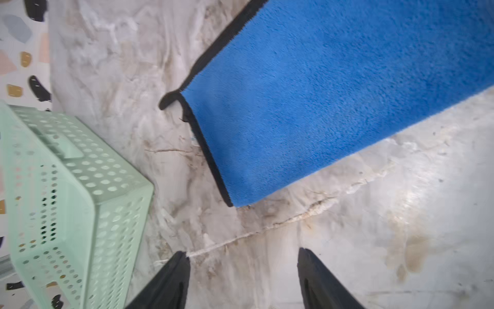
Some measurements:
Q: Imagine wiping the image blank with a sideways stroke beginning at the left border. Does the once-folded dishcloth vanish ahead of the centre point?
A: no
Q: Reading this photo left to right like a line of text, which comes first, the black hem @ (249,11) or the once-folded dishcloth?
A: the black hem
